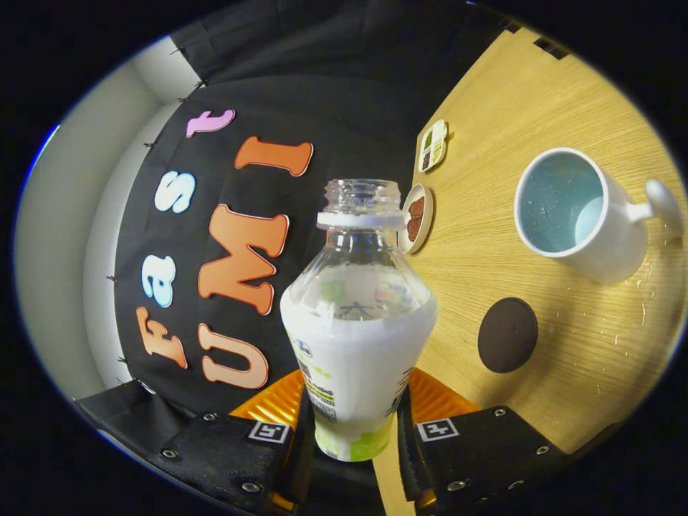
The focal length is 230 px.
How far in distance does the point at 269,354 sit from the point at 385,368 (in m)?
0.770

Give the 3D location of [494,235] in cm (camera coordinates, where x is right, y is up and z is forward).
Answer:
(24.0, 4.4, 31.9)

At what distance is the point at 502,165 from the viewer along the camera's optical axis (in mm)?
312

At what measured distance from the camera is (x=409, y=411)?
3.19 inches

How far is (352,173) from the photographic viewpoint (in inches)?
30.40

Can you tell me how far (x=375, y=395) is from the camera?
82mm

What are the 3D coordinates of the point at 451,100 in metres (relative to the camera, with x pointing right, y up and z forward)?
(0.326, 0.574, 0.514)

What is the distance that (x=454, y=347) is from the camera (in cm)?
34.5

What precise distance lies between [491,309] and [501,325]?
3.5cm

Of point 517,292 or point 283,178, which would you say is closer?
point 517,292

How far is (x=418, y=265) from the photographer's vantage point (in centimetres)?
57.0

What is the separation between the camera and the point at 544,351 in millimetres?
172

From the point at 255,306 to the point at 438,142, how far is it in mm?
807

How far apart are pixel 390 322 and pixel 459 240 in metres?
0.412

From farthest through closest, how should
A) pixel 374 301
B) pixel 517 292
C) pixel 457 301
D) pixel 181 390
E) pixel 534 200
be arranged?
pixel 181 390
pixel 457 301
pixel 517 292
pixel 534 200
pixel 374 301

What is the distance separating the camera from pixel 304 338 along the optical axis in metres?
0.075

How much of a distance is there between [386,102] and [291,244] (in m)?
0.812

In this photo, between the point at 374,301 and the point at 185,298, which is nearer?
the point at 374,301

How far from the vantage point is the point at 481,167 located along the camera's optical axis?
1.229 feet

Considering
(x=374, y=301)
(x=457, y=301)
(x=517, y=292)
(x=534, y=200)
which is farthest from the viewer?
(x=457, y=301)

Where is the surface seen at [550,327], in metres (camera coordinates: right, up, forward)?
(0.233, -0.088, 0.177)

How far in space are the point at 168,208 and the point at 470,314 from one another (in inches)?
43.66

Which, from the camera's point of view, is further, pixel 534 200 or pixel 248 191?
pixel 248 191
